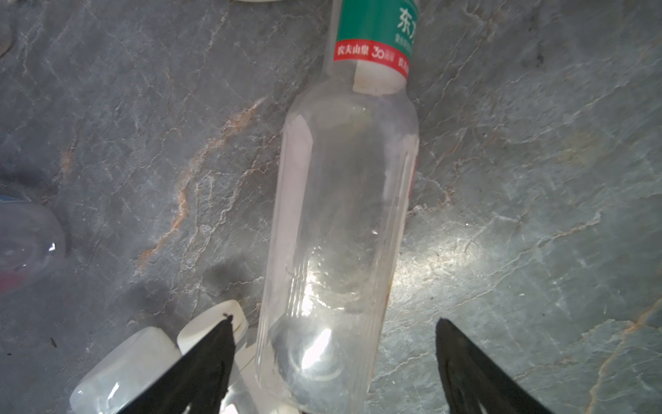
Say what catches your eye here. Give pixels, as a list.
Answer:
- clear bottle (340, 215)

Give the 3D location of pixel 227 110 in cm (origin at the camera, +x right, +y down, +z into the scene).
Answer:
(-7.5, -5.8, 16.2)

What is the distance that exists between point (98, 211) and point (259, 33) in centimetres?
19.5

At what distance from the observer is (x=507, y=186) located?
138 mm

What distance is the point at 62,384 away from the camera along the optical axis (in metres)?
0.247

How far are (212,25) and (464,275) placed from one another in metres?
0.226

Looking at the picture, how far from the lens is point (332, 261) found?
0.321 ft

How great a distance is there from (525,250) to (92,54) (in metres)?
0.328

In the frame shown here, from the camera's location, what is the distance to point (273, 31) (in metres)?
0.147

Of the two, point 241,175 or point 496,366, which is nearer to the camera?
point 496,366

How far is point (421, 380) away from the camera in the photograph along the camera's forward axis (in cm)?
16.8

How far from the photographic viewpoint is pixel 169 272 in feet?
0.639

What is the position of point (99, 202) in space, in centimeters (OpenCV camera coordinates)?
(-20.0, 0.3, 19.6)

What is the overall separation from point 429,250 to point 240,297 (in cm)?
14.8

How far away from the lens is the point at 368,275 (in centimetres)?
10.0

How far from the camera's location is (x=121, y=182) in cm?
18.9

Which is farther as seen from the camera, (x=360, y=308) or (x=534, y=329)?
(x=534, y=329)

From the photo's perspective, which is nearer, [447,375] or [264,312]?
[447,375]
